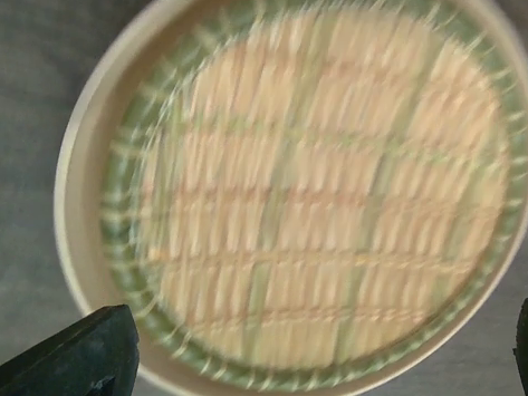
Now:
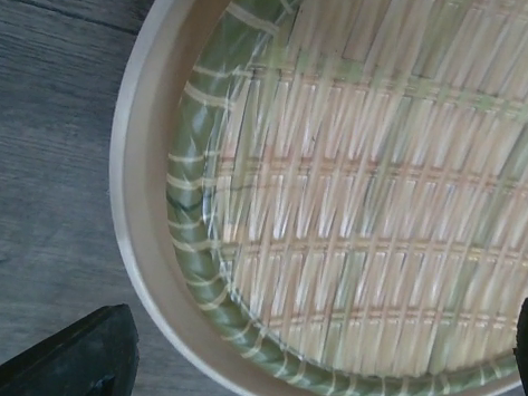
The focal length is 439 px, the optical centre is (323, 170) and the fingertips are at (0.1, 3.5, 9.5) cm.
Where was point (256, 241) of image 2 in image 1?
[176, 259]
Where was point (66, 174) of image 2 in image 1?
[16, 219]
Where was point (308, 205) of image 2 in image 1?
[217, 228]
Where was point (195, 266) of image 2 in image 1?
[127, 281]
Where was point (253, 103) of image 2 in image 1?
[164, 152]
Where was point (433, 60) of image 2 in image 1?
[301, 113]
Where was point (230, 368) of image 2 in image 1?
[163, 368]
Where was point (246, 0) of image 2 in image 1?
[152, 80]
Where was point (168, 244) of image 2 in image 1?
[103, 267]
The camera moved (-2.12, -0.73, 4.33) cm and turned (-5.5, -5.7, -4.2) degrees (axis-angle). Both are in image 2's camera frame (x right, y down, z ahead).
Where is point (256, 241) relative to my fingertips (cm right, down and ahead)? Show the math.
In image 1: (176, 259)
Lens distortion: small
Corrected for the turn = (176, 259) rotated by (5.5, 5.7, 4.2) degrees = (220, 205)
Disparity in x = 220 − 256 = -36 px
Pixels from centre = 220 − 323 = -103 px
Depth = (focal length × move right − pixels from centre × move ahead) ÷ disparity = (439 × (-2.12) − (-103) × 4.33) ÷ (-36) = (-930.68 − (-445.99)) ÷ (-36) = -484.69 ÷ (-36) = 13.5 cm
Right of the camera = (x − centre x) × depth ÷ focal length = (256 − 323) × 13.5 ÷ 439 = -2.1 cm
Down from the camera = (y − centre y) × depth ÷ focal length = (241 − 170) × 13.5 ÷ 439 = 2.2 cm
From the fingertips = (right, down, depth) − fingertips = (-2.1, 2.2, 13.5) − (0.1, 3.5, 9.5) = (-2.2, -1.3, 4.0) cm
Would closing now pinch that exact spot? no
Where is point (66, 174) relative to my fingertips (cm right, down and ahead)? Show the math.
In image 1: (16, 219)
Lens distortion: small
Corrected for the turn = (16, 219) rotated by (5.5, 5.7, 4.2) degrees = (77, 155)
Disparity in y = 155 − 174 = -19 px
Pixels from centre = 155 − 170 = -15 px
Depth = (focal length × move down − pixels from centre × move ahead) ÷ disparity = (439 × (-0.73) − (-15) × 4.33) ÷ (-19) = (-320.47 − (-64.95)) ÷ (-19) = -255.52 ÷ (-19) = 13.4 cm
Right of the camera ≈ -8.0 cm
Down from the camera ≈ 0.1 cm
From the fingertips = (right, down, depth) − fingertips = (-8.0, 0.1, 13.4) − (0.1, 3.5, 9.5) = (-8.1, -3.4, 3.9) cm
Would closing now pinch that exact spot? no
